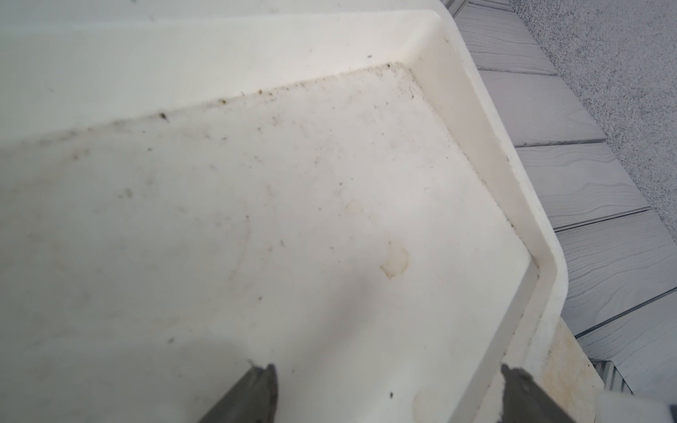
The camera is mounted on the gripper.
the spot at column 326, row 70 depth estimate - 5.8 inches
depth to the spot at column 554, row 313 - 6.5 inches
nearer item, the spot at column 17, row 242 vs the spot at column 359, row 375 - the spot at column 17, row 242
